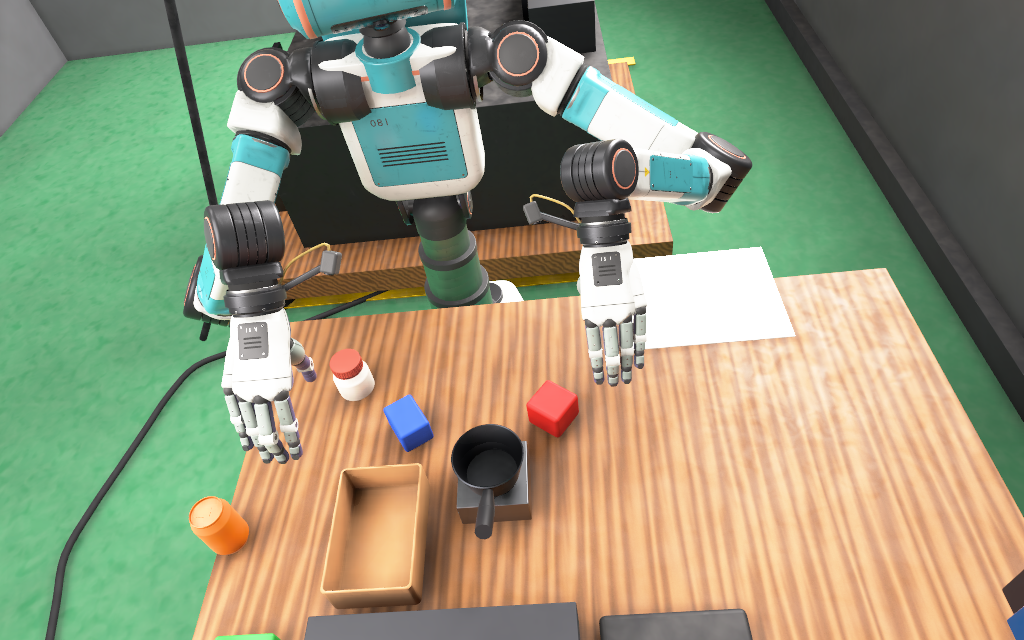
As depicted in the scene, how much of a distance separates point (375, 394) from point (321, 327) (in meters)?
0.206

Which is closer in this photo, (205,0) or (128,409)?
(128,409)

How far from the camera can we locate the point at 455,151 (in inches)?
45.22

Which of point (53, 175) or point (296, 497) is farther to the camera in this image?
point (53, 175)

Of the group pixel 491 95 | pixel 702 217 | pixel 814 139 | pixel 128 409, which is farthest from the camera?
pixel 814 139

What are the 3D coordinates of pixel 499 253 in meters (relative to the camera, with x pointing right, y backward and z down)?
(-0.042, -2.266, -0.222)

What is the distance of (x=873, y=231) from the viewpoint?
2337 mm

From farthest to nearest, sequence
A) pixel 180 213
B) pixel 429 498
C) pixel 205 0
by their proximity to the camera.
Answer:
pixel 205 0
pixel 180 213
pixel 429 498

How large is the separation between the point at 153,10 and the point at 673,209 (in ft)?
10.769

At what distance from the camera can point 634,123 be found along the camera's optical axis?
1025mm

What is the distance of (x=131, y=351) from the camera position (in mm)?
2379

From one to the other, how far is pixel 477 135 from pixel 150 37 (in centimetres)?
378.9

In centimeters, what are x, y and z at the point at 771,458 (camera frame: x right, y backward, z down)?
(37.4, -97.8, 20.0)

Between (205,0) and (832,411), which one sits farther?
(205,0)

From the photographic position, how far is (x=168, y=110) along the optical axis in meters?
3.537

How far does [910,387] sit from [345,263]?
5.824 ft

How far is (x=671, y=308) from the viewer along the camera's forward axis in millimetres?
1187

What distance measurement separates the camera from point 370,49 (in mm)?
1009

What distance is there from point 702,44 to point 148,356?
2.822m

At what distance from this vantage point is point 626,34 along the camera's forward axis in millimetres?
3493

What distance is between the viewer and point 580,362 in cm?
113.6

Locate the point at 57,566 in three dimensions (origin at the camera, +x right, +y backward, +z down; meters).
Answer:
(-1.230, -1.836, 0.667)

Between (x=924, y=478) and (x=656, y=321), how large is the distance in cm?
45.2
